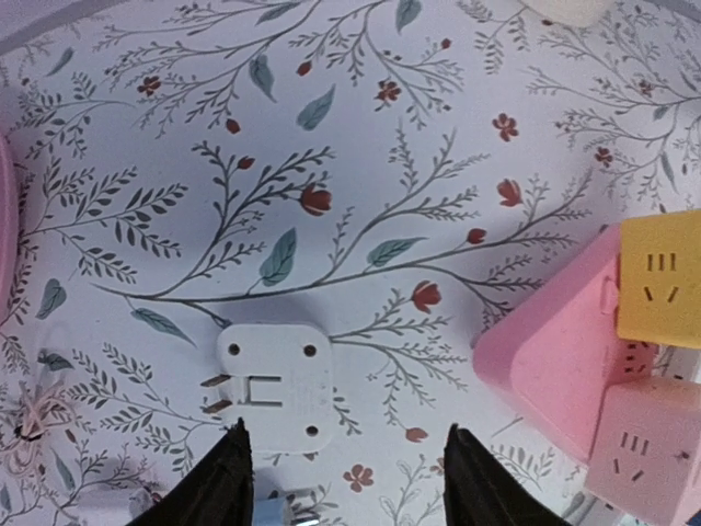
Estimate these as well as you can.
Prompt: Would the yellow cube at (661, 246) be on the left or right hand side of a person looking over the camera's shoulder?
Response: Right.

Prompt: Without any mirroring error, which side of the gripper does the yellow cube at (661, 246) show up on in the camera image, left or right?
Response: Right.

